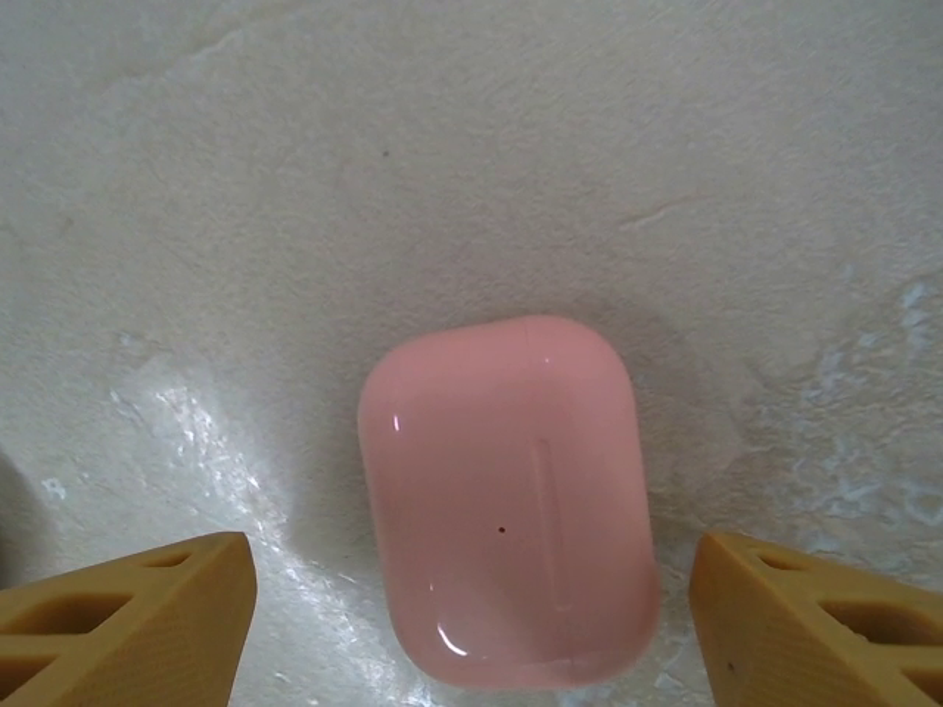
- left-right and up-down from the gripper's centerline to the small pink rounded plastic case at (503, 457): 0.3 centimetres right and 2.2 centimetres up.
- range to the small pink rounded plastic case at (503, 457): 8.4 centimetres.
